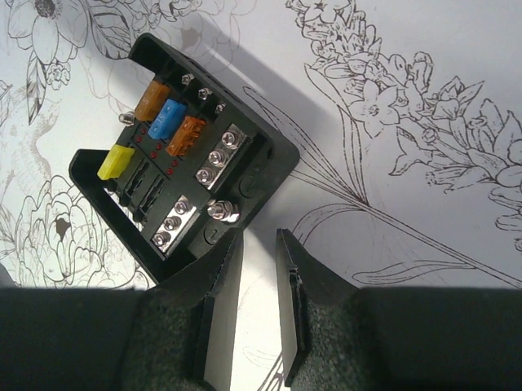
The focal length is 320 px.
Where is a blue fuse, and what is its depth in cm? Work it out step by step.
Pixel: (171, 116)
Edge pixels: (157, 139), (178, 103)
Size in pixels = sqrt((178 - 157)**2 + (139 - 103)**2) = 42 px
True size ~ 1.9 cm
Distance = focal length * true size / size in pixels = 320 * 1.9 / 42 = 14.5 cm
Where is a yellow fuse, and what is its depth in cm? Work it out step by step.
Pixel: (117, 160)
Edge pixels: (106, 179), (125, 146)
Size in pixels = sqrt((125 - 106)**2 + (179 - 146)**2) = 38 px
True size ~ 1.9 cm
Distance = focal length * true size / size in pixels = 320 * 1.9 / 38 = 16.0 cm
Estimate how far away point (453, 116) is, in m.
0.125
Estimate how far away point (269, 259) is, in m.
0.159
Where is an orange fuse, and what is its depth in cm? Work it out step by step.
Pixel: (189, 130)
Edge pixels: (173, 156), (197, 119)
Size in pixels = sqrt((197 - 173)**2 + (156 - 119)**2) = 44 px
True size ~ 1.9 cm
Distance = focal length * true size / size in pixels = 320 * 1.9 / 44 = 13.8 cm
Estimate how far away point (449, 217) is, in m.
0.127
